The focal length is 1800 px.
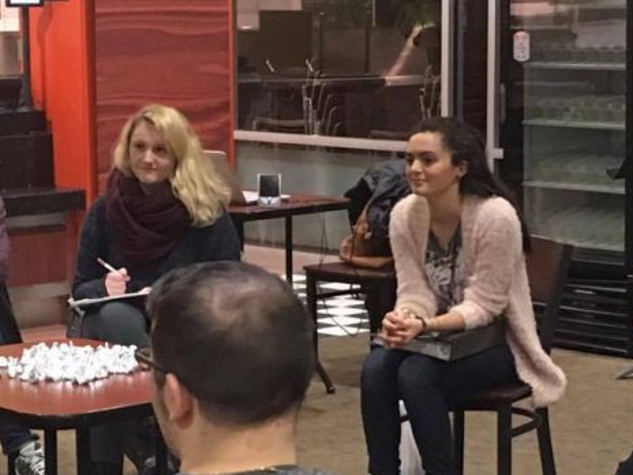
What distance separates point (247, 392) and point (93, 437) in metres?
3.08

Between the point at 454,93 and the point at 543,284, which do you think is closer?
the point at 543,284

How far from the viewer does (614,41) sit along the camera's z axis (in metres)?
7.92

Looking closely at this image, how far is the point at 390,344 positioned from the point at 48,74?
12.2 ft

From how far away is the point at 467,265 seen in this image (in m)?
4.94

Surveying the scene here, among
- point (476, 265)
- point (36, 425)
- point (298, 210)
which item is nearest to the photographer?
point (36, 425)

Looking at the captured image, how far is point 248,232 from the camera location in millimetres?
10926

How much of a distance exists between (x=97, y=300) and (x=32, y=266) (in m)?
3.00

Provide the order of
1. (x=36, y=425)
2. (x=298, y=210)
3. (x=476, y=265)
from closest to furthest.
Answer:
(x=36, y=425) → (x=476, y=265) → (x=298, y=210)

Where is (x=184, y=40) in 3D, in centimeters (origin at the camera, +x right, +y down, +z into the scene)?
(-60, -90, 824)

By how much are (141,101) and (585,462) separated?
319 centimetres

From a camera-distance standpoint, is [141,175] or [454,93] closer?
[141,175]

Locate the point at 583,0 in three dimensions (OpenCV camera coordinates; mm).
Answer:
(1177, -1044, 7995)

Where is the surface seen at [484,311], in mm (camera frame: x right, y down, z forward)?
(453, 200, 4844)

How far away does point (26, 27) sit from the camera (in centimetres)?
827

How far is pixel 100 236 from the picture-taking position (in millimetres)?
5301

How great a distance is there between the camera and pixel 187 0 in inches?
324

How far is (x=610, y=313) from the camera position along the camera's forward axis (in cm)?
779

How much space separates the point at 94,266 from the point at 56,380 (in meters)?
1.39

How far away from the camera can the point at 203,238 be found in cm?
524

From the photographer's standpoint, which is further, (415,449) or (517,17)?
(517,17)

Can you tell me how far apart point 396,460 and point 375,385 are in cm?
22

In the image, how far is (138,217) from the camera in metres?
5.23
